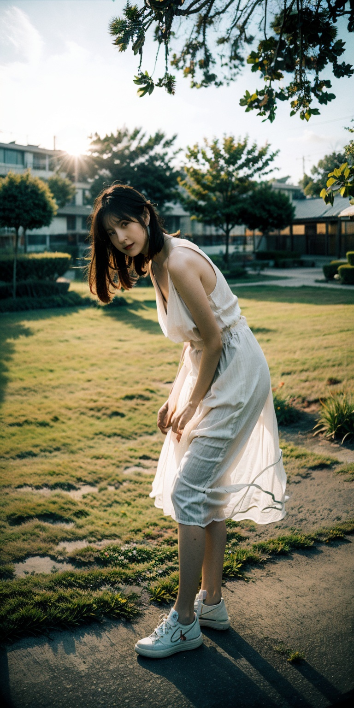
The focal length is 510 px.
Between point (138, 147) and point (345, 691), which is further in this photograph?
point (138, 147)

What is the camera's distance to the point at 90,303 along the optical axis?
54.1 feet

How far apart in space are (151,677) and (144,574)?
33.0 inches

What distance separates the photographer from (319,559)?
2.93 metres

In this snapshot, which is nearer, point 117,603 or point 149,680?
point 149,680

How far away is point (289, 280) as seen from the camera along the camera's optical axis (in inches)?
937

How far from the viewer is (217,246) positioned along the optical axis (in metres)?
47.7

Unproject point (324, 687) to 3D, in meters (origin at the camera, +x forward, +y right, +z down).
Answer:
(1.96, 0.57, 1.29)

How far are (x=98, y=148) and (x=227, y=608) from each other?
110ft

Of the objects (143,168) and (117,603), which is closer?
(117,603)

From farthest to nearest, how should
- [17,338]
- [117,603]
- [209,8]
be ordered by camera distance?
1. [17,338]
2. [209,8]
3. [117,603]

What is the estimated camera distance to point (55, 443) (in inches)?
201

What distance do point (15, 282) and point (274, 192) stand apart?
20.6 m

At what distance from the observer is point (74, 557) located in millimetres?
3045

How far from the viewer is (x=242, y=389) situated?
219 centimetres

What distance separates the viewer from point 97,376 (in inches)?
308

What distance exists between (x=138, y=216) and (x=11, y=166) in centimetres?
4750

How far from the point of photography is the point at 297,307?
13.4m

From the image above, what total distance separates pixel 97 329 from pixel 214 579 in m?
10.1

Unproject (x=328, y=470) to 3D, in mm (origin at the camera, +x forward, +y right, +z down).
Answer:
(4176, 1252, 960)

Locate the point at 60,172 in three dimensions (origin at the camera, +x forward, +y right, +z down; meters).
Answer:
(48.97, -11.25, -17.54)

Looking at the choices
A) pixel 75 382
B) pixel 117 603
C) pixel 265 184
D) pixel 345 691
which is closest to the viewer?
pixel 345 691

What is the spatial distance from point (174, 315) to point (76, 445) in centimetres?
328
